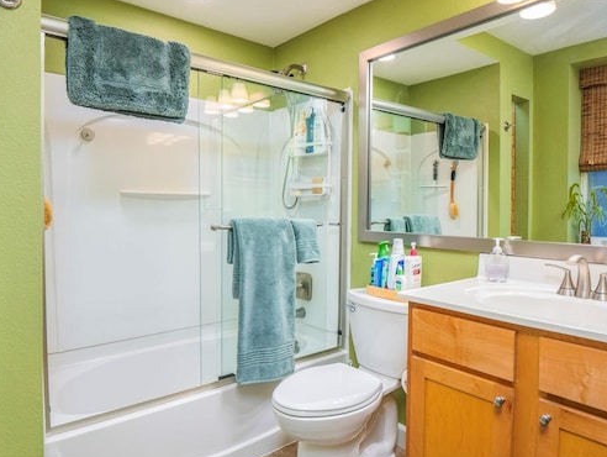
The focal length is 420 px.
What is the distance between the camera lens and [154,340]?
2513mm

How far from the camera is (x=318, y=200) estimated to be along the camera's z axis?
2.39 metres

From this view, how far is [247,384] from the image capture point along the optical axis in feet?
6.49

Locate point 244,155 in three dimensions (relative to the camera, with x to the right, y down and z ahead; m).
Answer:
(-0.30, -0.38, 2.19)

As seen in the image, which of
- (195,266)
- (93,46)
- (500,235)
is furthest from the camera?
(195,266)

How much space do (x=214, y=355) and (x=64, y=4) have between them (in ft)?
6.25

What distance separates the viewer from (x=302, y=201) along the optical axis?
2.32 metres

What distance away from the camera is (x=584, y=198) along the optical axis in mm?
1527

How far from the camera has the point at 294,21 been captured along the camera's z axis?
2.55 meters

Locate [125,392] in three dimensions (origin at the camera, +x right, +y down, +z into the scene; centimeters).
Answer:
(-95, 87, 225)

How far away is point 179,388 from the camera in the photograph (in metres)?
1.96

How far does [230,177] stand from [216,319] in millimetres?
737

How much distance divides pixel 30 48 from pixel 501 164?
5.66 feet

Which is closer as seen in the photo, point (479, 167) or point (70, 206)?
point (479, 167)

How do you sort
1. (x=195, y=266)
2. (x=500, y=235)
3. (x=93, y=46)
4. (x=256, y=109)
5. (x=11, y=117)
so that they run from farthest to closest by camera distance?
(x=195, y=266)
(x=256, y=109)
(x=500, y=235)
(x=93, y=46)
(x=11, y=117)

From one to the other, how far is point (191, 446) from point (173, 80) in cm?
152

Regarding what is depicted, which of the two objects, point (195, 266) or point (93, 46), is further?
point (195, 266)

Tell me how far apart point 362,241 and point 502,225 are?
0.80 metres

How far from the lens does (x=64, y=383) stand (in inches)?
82.5

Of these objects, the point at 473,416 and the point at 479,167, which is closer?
the point at 473,416

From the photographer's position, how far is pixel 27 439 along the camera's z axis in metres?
1.27

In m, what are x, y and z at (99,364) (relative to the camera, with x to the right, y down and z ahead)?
(-1.11, 0.74, 2.30)

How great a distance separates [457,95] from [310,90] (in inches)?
29.0
